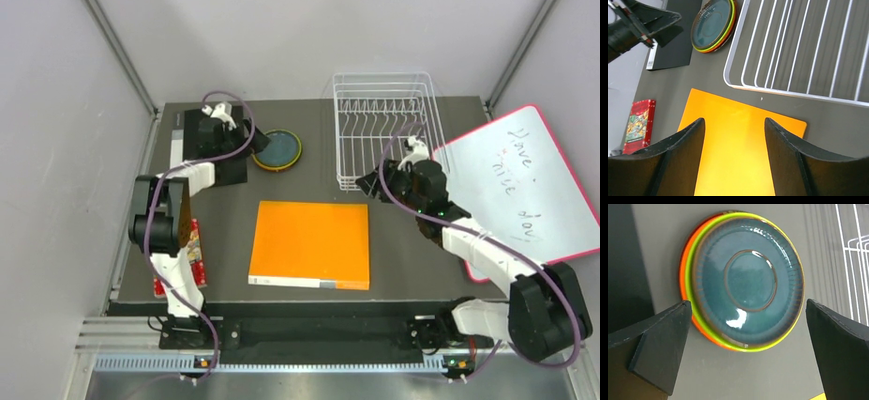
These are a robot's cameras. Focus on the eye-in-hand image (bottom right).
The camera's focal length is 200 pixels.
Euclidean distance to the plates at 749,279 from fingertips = 3 inches
